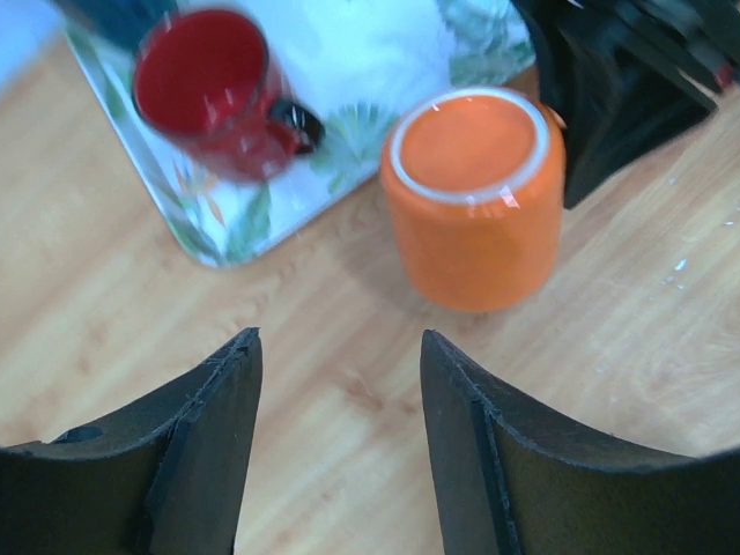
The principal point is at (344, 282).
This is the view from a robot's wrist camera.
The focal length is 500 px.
Input: What is the position of the handle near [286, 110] in millimeters, measured from the camera along the axes x right, y down, z forward?
Output: (-33, -98, 284)
